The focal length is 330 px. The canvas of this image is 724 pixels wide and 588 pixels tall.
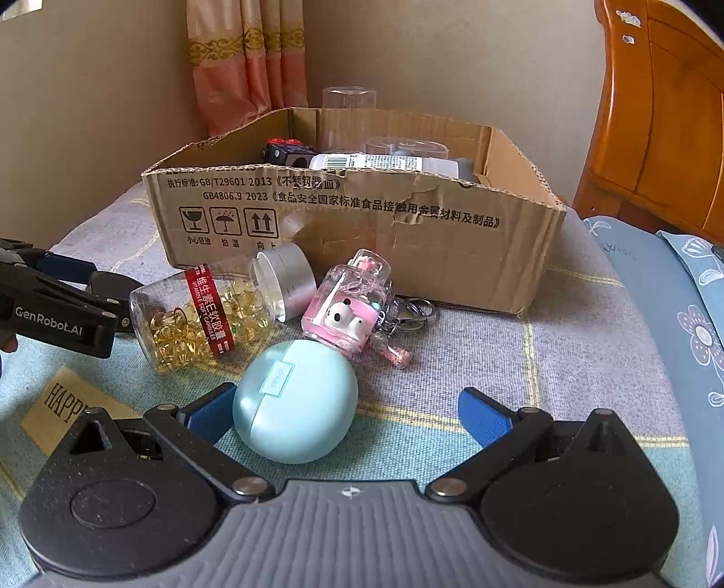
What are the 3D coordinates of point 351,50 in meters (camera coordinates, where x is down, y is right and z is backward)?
(-0.685, 0.007, -0.698)

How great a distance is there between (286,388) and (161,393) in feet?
0.264

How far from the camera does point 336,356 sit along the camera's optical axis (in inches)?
5.24

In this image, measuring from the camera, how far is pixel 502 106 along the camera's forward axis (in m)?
0.677

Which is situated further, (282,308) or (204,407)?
(282,308)

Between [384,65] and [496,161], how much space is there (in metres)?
0.630

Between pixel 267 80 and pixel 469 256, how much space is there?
0.612m

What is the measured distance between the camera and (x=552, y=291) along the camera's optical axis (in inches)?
8.55

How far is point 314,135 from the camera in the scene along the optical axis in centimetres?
36.8

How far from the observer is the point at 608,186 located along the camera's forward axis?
0.527m

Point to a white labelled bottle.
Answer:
[371,162]

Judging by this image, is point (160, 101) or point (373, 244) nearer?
point (373, 244)

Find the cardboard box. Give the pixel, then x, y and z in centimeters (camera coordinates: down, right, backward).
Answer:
(353, 226), at (-4.3, 0.2, -17.3)

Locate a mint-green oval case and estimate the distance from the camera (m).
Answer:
(294, 400), 0.116 m

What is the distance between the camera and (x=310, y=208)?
0.563 ft

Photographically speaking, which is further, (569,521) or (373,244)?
(373,244)

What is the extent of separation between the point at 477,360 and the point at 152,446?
6.14 inches

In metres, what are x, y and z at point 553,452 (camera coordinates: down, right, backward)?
(0.040, 0.057, -0.076)

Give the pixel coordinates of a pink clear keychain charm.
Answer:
(351, 305)

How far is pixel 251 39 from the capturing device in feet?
1.528

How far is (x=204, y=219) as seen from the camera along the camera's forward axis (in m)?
0.189
